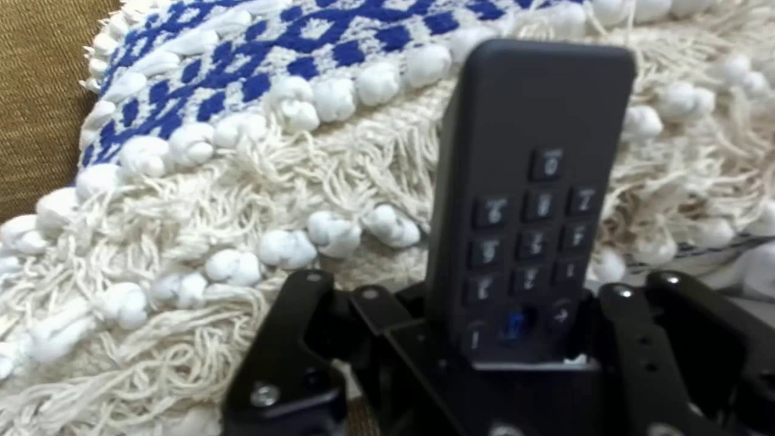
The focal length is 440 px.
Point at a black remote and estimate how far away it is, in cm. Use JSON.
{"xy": [534, 117], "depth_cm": 9.6}
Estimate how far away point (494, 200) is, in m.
0.101
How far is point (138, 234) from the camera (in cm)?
15.9
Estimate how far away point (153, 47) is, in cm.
31.3
